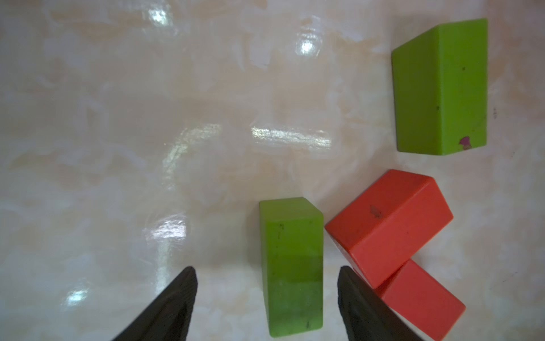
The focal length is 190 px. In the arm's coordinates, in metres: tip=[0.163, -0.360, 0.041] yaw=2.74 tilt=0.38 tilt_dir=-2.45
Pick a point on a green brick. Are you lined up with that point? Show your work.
Green brick: at (291, 266)
Going straight down, the gripper lands at: (269, 275)
Error right in the image ≈ 0.009 m
Error up in the image ≈ 0.007 m
Image right, in the arm's axes = (cos(yaw), sin(yaw)) = (cos(2.74), sin(2.74)) = (-0.920, 0.391)
Image up, in the arm's axes = (-sin(yaw), cos(yaw)) = (-0.391, -0.920)
Move = error right · image right + error up · image up = 0.009 · (-0.920, 0.391) + 0.007 · (-0.391, -0.920) = (-0.011, -0.003) m
Goal = tip + move = (0.163, -0.360) + (-0.011, -0.003) = (0.152, -0.363) m
Distance to move = √((-0.011)² + (-0.003)²) = 0.011 m
Lined up (within 0.02 m)? 0.011 < 0.02, so yes
